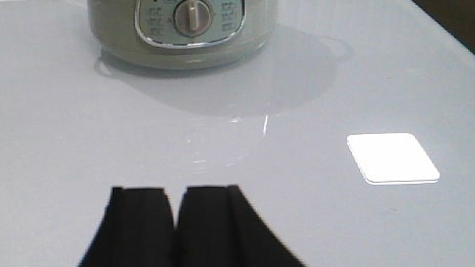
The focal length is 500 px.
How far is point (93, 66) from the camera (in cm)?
63.0
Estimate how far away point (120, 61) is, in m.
0.638
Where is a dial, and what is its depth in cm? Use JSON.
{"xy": [192, 14], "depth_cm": 52.9}
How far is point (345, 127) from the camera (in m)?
0.497
